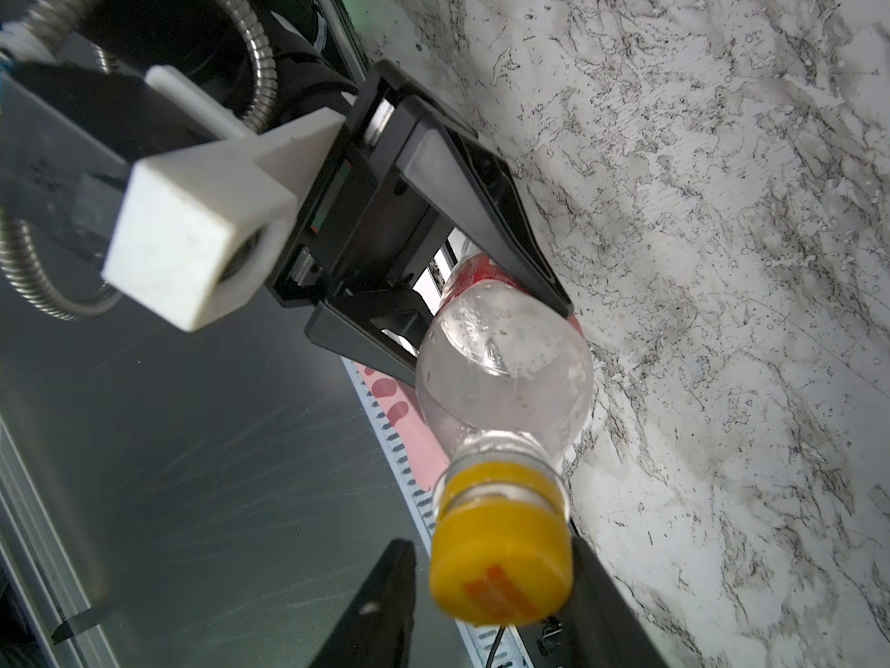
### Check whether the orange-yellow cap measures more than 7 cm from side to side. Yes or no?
no

